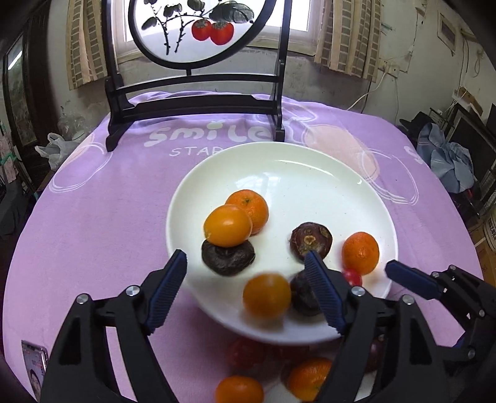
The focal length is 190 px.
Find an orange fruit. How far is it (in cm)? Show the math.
Position in the image: (247, 199)
Opposite edges: (237, 191), (264, 224)
Span in pixels = sqrt((264 - 237)**2 + (224 - 191)**2) = 43 px
True span ~ 4.1 cm
Depth = focal length * true span / span in pixels = 190 * 4.1 / 43 = 18.1 cm
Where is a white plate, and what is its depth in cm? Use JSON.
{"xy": [303, 185], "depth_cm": 24.9}
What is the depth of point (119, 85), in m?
0.279
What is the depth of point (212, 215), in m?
0.146
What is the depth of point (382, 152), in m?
0.323
